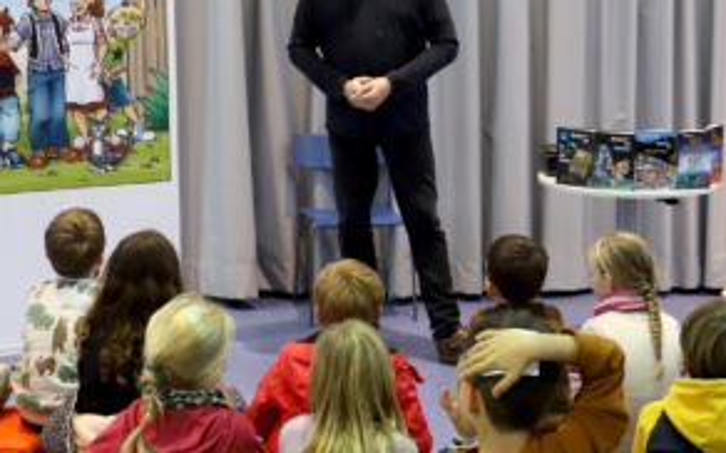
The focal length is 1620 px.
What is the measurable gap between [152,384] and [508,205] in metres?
4.05

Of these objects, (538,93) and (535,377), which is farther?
(538,93)

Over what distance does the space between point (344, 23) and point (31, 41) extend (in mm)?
1080

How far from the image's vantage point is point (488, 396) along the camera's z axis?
2.34 meters

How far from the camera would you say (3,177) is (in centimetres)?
556

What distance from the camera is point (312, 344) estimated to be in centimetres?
350

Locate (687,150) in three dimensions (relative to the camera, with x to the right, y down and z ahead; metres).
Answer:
(1.08, -0.25, 5.40)

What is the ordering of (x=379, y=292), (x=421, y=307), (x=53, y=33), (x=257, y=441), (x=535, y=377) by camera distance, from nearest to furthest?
(x=535, y=377)
(x=257, y=441)
(x=379, y=292)
(x=53, y=33)
(x=421, y=307)

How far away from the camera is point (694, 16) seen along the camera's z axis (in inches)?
275

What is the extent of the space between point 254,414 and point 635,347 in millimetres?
868

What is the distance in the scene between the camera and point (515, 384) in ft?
7.62

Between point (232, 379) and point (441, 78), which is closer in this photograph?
point (232, 379)

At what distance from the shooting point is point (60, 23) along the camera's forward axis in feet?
18.1

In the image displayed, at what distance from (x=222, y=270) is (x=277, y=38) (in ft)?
3.30

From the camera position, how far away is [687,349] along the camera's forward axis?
302 cm

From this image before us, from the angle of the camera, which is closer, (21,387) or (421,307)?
(21,387)

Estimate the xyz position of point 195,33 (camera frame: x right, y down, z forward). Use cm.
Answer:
(-71, -82, 686)

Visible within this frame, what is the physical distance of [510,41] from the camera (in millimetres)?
6804

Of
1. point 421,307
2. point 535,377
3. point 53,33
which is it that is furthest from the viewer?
point 421,307

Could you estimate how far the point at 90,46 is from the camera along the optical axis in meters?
5.58

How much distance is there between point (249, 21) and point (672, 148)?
7.28 feet

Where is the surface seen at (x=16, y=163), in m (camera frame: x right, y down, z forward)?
(-1.20, -0.22, 5.57)

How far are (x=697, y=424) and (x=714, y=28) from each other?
423 centimetres
